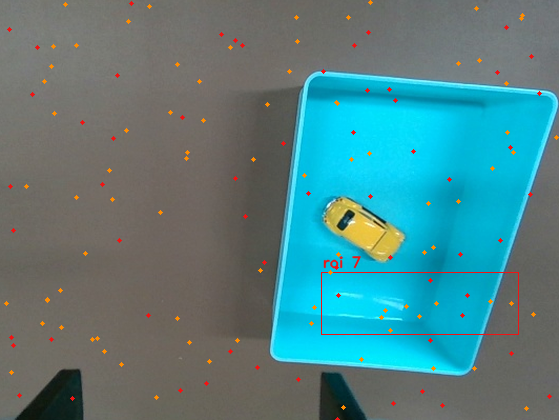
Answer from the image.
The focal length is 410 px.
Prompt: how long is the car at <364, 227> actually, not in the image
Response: 10.3cm, roughly.

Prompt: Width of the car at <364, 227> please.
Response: Around 4.3cm across.

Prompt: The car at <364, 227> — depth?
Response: The camera is 48.7cm from the car at <364, 227>.

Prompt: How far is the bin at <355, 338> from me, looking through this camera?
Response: Around 51.0cm.

